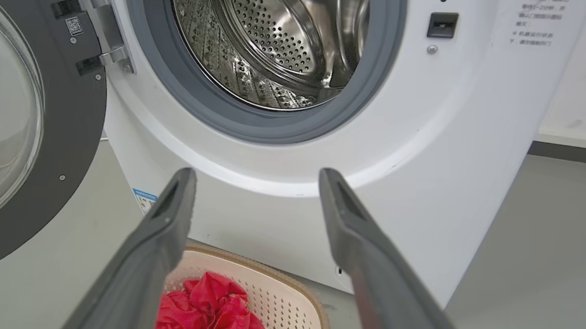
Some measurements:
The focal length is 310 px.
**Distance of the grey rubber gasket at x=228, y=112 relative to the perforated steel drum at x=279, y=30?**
14.0 inches.

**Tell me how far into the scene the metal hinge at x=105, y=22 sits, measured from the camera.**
15.6 inches.

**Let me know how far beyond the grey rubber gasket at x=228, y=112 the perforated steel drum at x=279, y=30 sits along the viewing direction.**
10.2 inches.

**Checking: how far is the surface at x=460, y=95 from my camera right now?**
12.5 inches.

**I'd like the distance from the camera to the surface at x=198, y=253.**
19.9 inches.

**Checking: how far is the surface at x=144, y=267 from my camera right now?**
2.8 inches.

